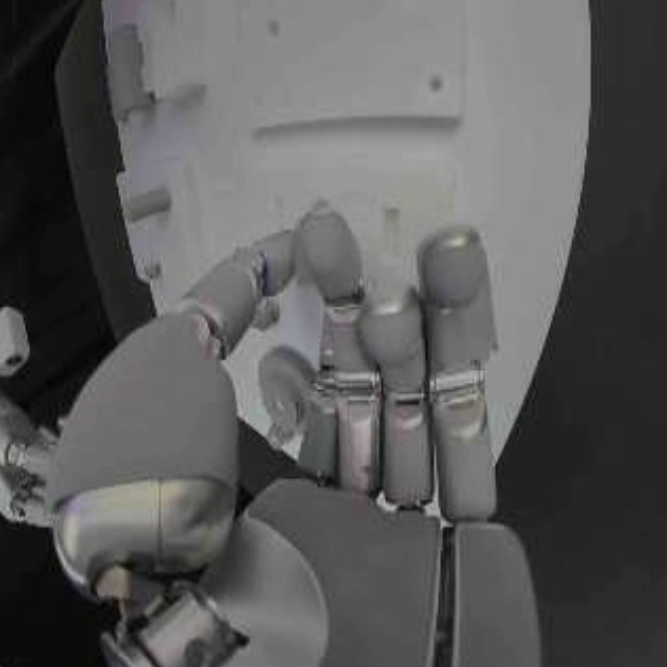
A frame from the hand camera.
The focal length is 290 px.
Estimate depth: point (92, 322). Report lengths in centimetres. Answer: The depth is 119 cm.
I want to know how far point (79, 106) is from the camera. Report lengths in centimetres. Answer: Depth: 25 cm.
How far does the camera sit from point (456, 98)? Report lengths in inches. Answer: Estimated at 4 in.
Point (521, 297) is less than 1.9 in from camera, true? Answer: No
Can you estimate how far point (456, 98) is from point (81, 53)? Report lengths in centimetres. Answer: roughly 43 cm
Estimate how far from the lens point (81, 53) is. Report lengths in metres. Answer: 0.20 m.
